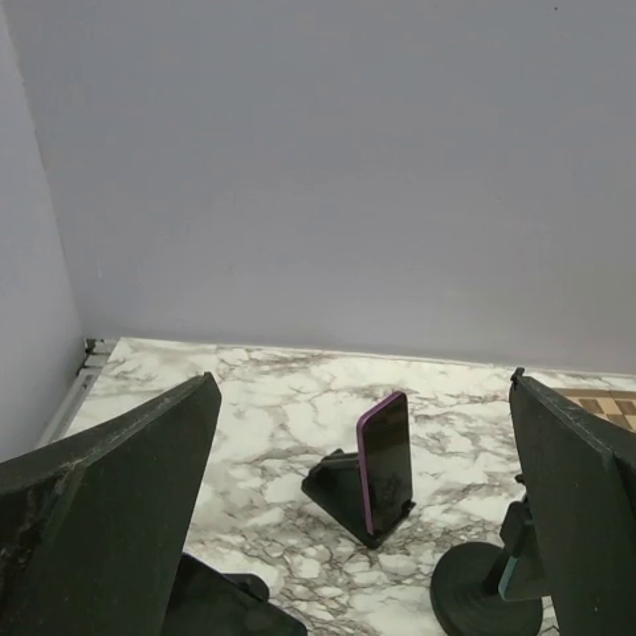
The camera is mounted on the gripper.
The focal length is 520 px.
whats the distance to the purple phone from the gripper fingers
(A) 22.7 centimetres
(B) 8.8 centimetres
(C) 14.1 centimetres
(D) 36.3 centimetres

D

